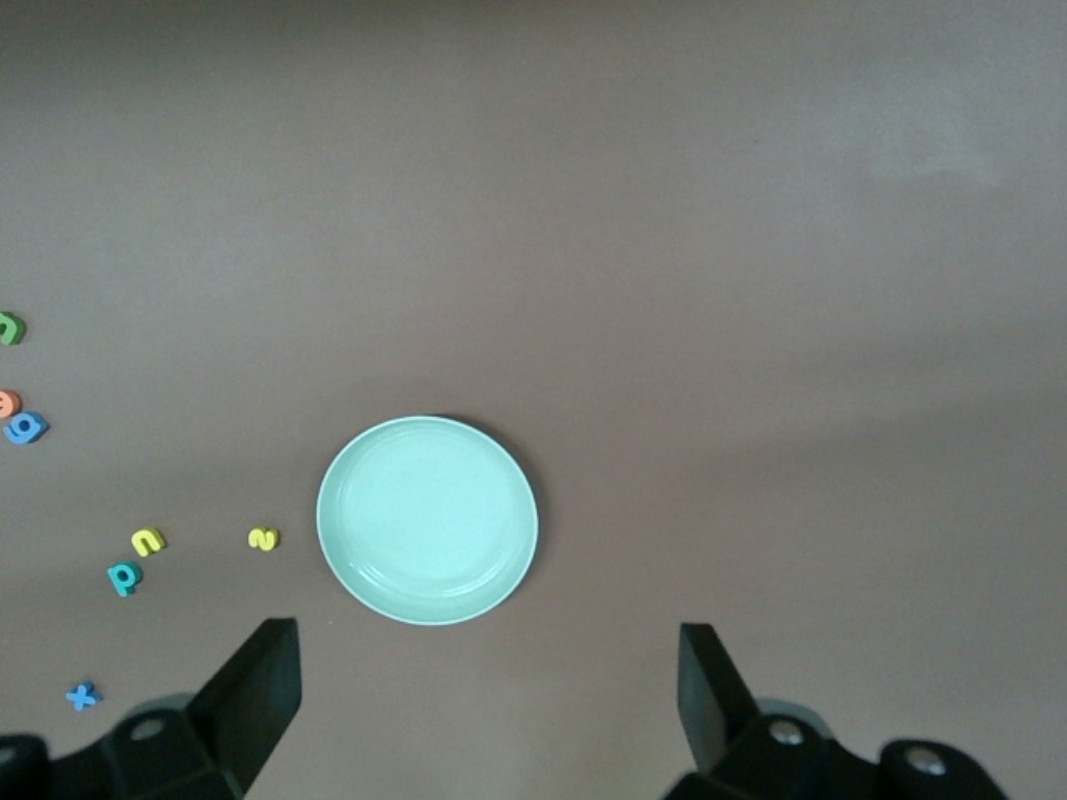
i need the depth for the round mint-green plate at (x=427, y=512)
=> 59.2 centimeters
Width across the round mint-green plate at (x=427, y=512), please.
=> 19.6 centimeters
